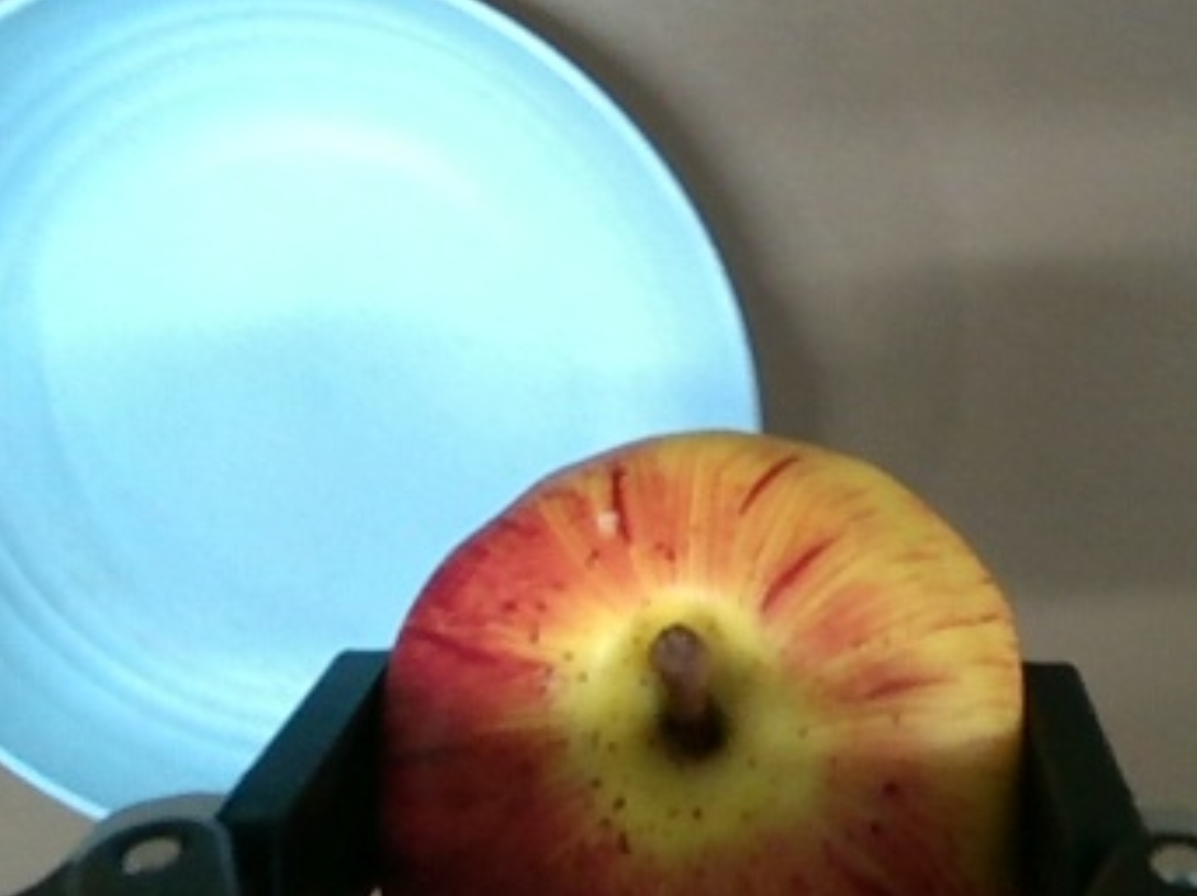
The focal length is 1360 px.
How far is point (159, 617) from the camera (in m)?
0.306
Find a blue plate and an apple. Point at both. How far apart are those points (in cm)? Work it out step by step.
Blue plate: pixel (239, 257), depth: about 29.0 cm
Apple: pixel (705, 691), depth: about 12.3 cm
Difference across the image: about 11.7 cm
Depth difference = 29.0 - 12.3 = 16.7 cm
Total distance = sqrt(difference across the image^2 + depth difference^2) = sqrt(11.7^2 + 16.7^2) = 20.4 cm
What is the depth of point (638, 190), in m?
0.270
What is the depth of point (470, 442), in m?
0.296
